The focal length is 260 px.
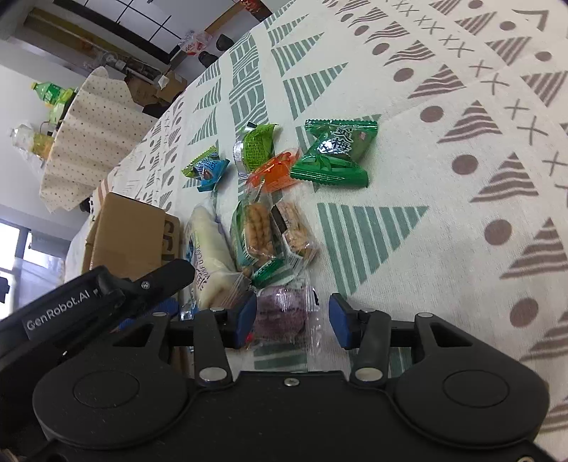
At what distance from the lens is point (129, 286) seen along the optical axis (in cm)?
10.4

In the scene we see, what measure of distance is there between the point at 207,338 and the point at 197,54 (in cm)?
257.5

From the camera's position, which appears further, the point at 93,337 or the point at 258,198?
the point at 258,198

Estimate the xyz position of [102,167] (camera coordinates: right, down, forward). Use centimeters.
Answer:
(-64.8, -22.4, 71.9)

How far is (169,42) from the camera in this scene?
2235mm

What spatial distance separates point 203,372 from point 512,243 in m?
0.148

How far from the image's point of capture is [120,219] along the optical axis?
0.742 feet

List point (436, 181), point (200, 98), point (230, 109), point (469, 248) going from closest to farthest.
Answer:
point (469, 248), point (436, 181), point (230, 109), point (200, 98)

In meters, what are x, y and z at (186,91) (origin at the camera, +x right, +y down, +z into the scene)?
(-0.212, -0.285, 0.448)

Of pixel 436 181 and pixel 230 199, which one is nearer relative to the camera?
pixel 436 181

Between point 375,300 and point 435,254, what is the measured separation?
43mm

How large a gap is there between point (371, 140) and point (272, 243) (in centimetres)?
10.0

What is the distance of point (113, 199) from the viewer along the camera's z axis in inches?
8.97

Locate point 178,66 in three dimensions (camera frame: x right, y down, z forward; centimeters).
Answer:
(-113.8, -168.2, 210.5)

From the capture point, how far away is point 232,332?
88mm

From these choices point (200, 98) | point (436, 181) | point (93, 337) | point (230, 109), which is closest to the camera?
point (93, 337)

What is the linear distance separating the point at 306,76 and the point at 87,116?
81.7cm

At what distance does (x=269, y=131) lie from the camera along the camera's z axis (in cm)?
22.9

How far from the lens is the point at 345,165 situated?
0.159 metres

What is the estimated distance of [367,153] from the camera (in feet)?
0.575

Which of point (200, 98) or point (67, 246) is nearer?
point (200, 98)

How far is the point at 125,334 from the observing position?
6.9 centimetres

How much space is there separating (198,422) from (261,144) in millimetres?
220
